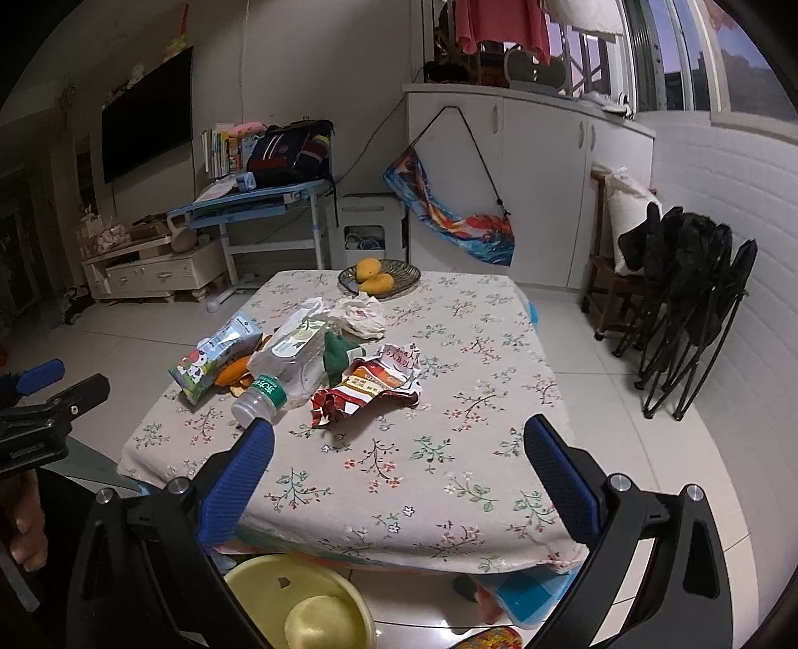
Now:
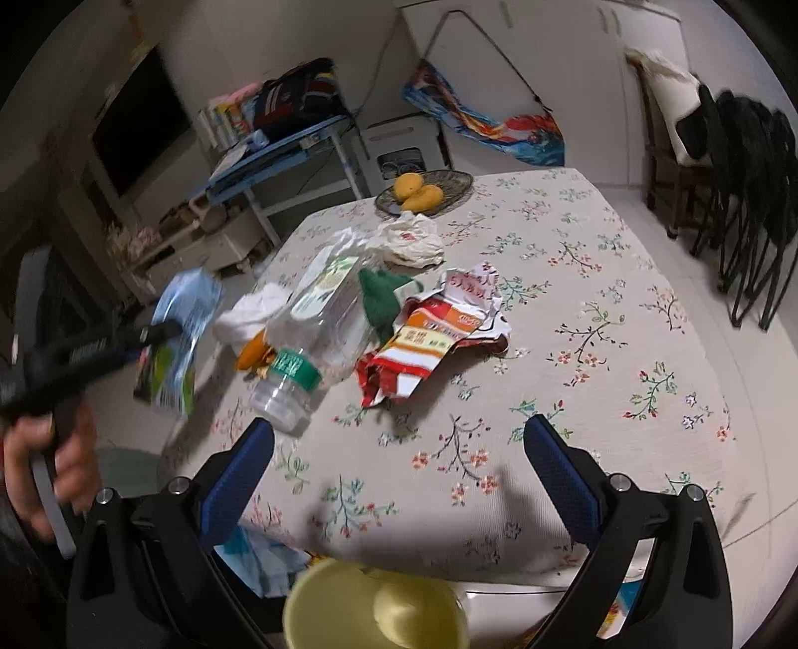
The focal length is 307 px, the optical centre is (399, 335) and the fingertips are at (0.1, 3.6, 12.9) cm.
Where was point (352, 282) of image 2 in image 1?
[318, 339]
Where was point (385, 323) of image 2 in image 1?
[337, 372]
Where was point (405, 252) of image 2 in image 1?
[357, 325]
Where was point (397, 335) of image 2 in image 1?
[346, 380]
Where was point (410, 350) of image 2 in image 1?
[354, 389]
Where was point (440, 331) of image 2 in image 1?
[374, 382]
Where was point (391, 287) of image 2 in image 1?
[345, 349]
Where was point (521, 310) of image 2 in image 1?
[432, 380]
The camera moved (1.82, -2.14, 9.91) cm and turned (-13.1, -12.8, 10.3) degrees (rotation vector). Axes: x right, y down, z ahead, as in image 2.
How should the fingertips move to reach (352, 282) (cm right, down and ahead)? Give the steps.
In image 1: (318, 339)
Lens distortion: small
Corrected for the turn = (318, 339) rotated by (13.1, 12.8, -10.3) degrees = (383, 277)
Disparity in x = 383 - 352 = 31 px
Pixels from centre = 383 - 399 = -16 px
Depth = (focal length × move right - pixels from centre × move ahead) / disparity = (307 × 1.82 - (-16) × 9.91) / 31 = (558.74 - (-158.56)) / 31 = 717.3 / 31 = 23.1 cm
Right of the camera = (x - centre x) × depth / focal length = (352 - 399) × 23.1 / 307 = -3.5 cm
Down from the camera = (y - centre y) × depth / focal length = (282 - 335) × 23.1 / 307 = -4.0 cm
Offset = (right, down, depth) - fingertips = (-3.5, -4.0, 23.1) - (0.1, 3.6, 12.9) = (-3.6, -7.6, 10.2) cm
Between the fingers? no
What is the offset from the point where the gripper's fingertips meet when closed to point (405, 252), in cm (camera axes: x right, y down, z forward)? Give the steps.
In image 1: (357, 325)
Lens distortion: small
Corrected for the turn = (357, 325) rotated by (13.1, 12.8, -10.3) degrees = (418, 255)
Disparity in x = 418 - 405 = 13 px
Pixels from centre = 418 - 399 = 19 px
Depth = (focal length × move right - pixels from centre × move ahead) / disparity = (307 × 1.82 - 19 × 9.91) / 13 = (558.74 - 188.29) / 13 = 370.45 / 13 = 28.5 cm
Right of the camera ≈ 0.6 cm
Down from the camera ≈ -7.9 cm
Offset = (right, down, depth) - fingertips = (0.6, -7.9, 28.5) - (0.1, 3.6, 12.9) = (0.5, -11.5, 15.6) cm
Between the fingers? no
